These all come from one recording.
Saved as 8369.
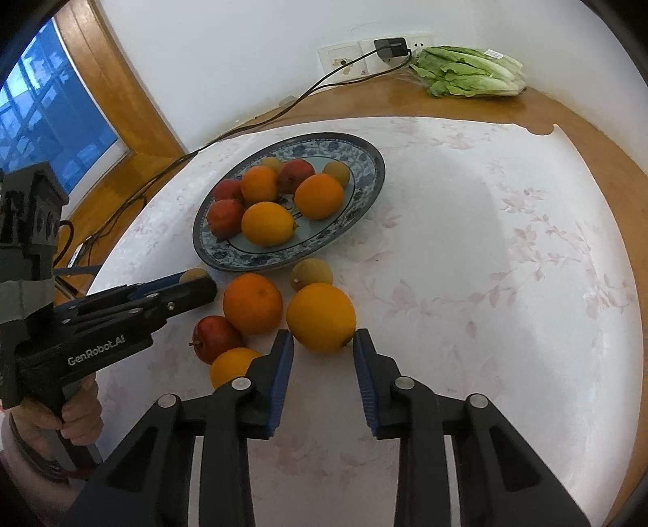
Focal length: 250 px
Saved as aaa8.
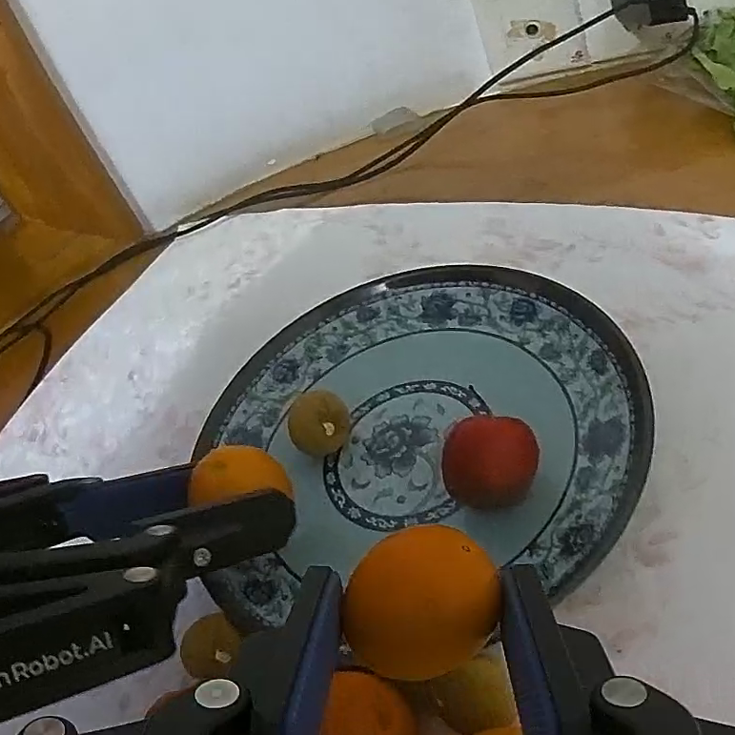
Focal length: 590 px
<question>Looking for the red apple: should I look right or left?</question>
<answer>right</answer>
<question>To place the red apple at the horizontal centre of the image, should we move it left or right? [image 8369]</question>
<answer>right</answer>
